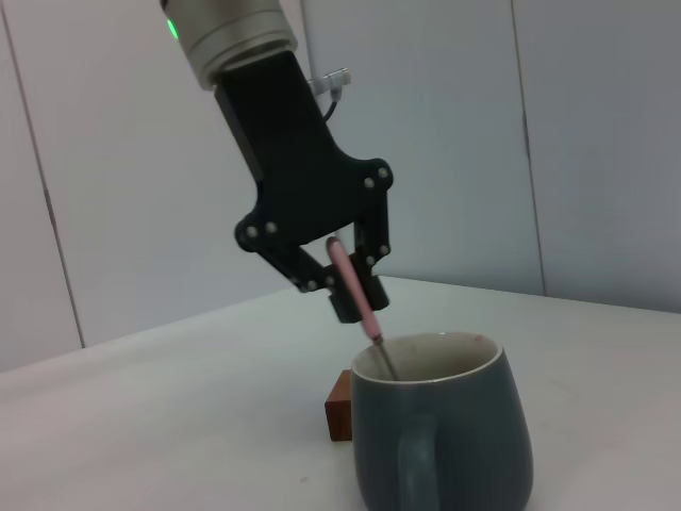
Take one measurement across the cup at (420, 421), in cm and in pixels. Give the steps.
Real size: about 8.7 cm
Endpoints: (352, 421), (525, 421)
Size in the image = 525 - 352 = 173 px
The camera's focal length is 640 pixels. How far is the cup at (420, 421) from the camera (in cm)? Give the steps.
Distance = focal length * real size / size in the image = 640 * 8.7 / 173 = 32.2 cm
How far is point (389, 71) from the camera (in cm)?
87.8
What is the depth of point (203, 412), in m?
0.554
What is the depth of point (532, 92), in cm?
71.8
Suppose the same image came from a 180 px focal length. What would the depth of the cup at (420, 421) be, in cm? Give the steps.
Distance = focal length * real size / size in the image = 180 * 8.7 / 173 = 9.1 cm
